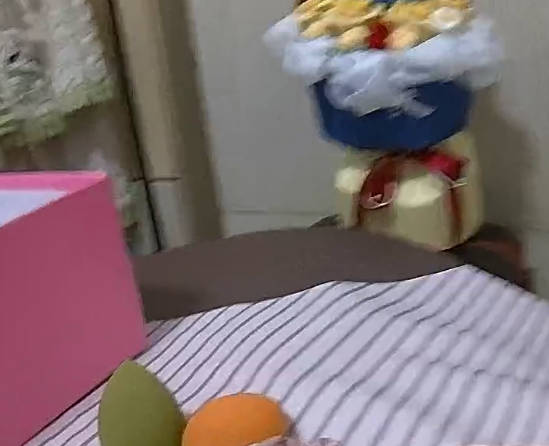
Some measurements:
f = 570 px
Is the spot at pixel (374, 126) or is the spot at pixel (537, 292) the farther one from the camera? the spot at pixel (537, 292)
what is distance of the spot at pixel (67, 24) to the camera 1079 mm
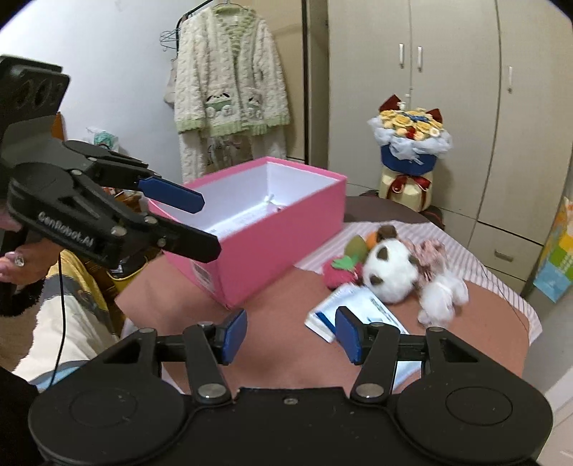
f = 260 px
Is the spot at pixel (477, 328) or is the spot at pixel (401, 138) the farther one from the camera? the spot at pixel (401, 138)
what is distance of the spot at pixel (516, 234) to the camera 793 mm
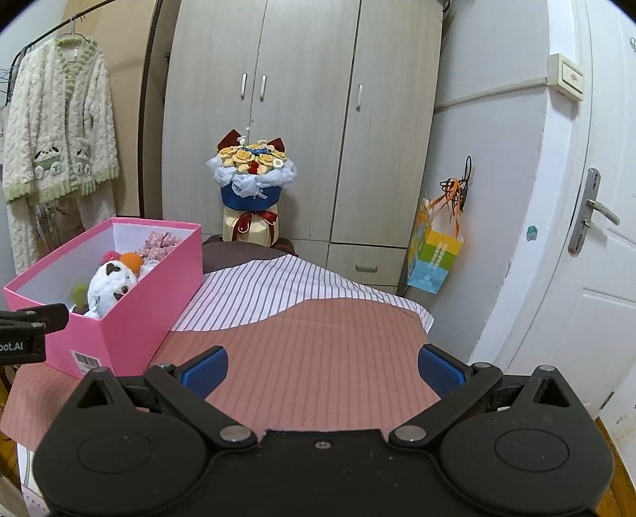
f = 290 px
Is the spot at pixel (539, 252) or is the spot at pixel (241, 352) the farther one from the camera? the spot at pixel (539, 252)
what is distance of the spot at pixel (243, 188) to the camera 798 mm
